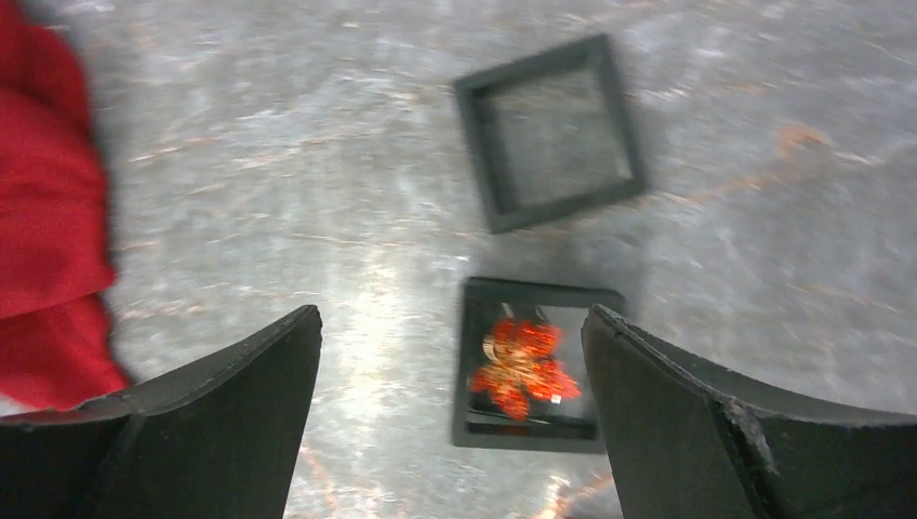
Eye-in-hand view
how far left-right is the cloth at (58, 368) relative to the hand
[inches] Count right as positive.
-8.6

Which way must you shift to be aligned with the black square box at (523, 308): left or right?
right

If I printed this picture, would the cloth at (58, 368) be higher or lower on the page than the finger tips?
lower

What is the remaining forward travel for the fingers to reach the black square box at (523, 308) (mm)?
30

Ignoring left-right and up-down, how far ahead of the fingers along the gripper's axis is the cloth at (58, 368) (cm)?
3.5

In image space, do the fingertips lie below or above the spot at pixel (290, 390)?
above

